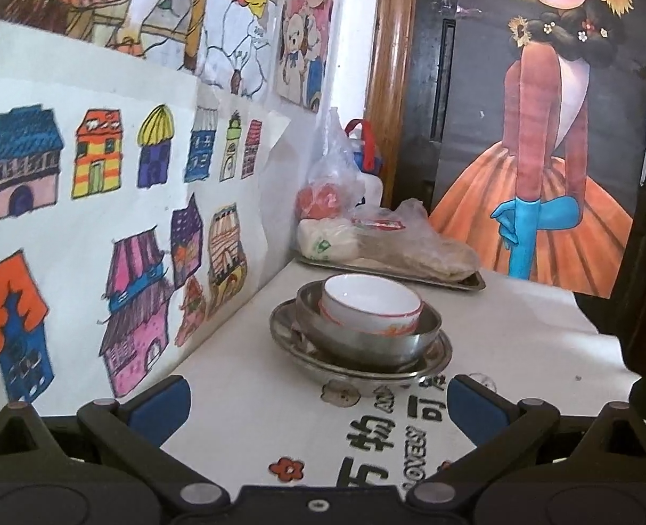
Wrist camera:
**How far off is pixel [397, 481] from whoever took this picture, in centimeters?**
22.3

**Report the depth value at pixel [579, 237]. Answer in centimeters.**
92.5

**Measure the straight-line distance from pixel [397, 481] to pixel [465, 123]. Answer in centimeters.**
89.3

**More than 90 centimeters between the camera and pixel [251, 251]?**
no

